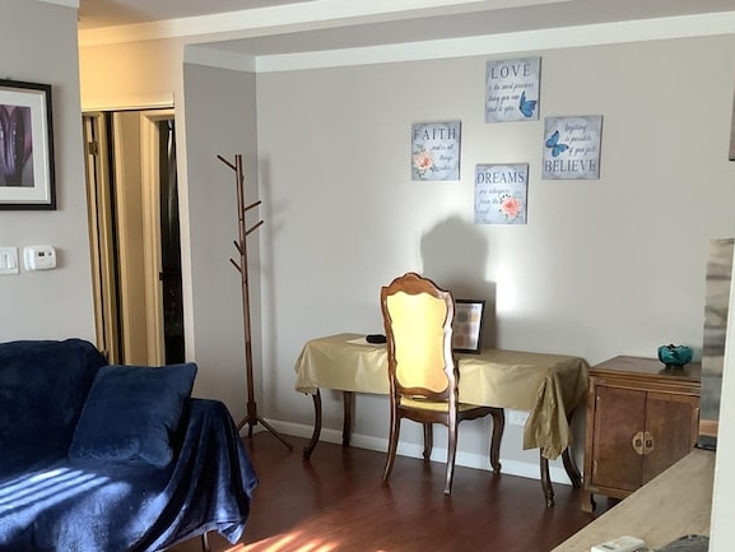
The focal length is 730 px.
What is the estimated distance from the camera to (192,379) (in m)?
2.99

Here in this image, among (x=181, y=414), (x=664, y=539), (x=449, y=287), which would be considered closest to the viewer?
(x=664, y=539)

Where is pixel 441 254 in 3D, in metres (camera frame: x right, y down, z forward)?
(0.42, -0.12, 4.12)

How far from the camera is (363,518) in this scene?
3352 millimetres

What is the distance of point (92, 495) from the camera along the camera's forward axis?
252cm

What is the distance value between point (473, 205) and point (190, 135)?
165 cm

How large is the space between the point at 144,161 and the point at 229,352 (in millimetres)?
1339

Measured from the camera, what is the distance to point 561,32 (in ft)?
12.0

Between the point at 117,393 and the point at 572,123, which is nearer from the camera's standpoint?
the point at 117,393

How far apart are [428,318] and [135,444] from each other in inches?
59.8

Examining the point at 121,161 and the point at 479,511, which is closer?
the point at 479,511

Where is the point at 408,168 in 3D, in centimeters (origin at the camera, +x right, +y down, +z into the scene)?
(23, -62, 419)

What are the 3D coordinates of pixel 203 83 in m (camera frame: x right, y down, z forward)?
(-0.95, -1.11, 4.17)

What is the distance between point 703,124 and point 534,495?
1.98 m

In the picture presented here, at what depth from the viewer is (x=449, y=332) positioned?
3.55 meters

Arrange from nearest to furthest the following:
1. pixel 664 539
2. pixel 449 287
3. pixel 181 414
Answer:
1. pixel 664 539
2. pixel 181 414
3. pixel 449 287

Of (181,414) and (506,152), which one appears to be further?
(506,152)

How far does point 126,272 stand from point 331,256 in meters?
1.39

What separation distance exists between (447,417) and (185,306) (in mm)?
1658

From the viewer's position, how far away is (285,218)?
180 inches

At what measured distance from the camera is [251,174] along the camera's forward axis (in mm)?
4578

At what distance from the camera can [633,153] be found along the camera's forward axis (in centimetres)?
360

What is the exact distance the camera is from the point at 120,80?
4210mm
